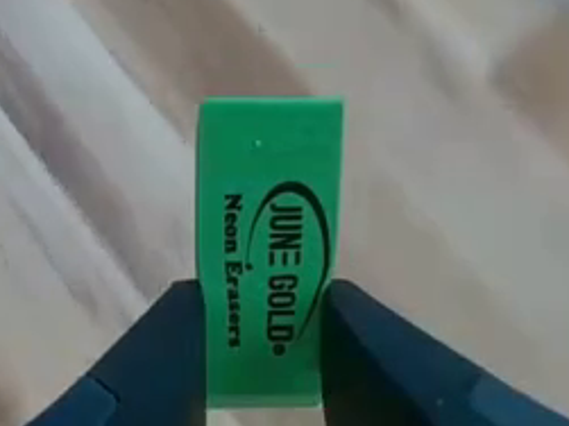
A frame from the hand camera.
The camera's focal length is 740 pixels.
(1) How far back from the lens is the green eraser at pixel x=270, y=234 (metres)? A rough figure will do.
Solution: 0.10 metres.
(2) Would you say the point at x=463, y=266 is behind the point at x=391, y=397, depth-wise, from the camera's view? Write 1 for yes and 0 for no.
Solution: 1
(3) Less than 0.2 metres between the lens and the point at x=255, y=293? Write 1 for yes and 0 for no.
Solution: 1
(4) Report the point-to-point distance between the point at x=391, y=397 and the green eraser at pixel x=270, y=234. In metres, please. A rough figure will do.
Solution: 0.03 metres.
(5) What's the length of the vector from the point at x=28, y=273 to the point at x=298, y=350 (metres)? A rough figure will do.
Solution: 0.17 metres.
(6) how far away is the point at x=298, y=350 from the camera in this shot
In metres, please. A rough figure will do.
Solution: 0.10 metres.
